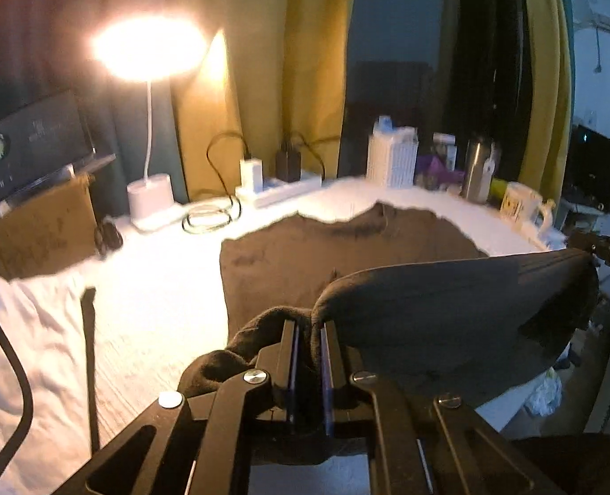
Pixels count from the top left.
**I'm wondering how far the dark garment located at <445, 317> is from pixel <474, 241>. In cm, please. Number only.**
38

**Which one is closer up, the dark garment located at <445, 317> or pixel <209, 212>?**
dark garment located at <445, 317>

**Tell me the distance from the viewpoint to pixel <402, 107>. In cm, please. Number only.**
72

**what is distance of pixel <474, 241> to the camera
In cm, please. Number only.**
43

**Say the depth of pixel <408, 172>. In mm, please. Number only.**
618

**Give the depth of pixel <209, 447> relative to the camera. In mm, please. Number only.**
48

